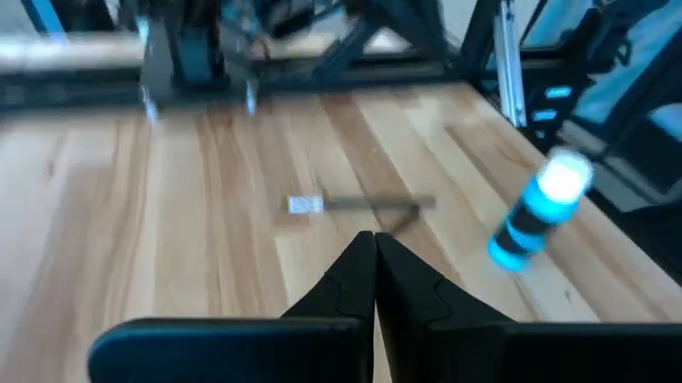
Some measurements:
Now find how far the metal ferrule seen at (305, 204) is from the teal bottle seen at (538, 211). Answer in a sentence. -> distance from the teal bottle to the metal ferrule is roughly 0.182 m
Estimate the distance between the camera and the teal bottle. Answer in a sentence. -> The camera sees the teal bottle at a depth of 0.235 m.
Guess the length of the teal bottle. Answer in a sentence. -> Measured along its longest side, the teal bottle is about 0.104 m.
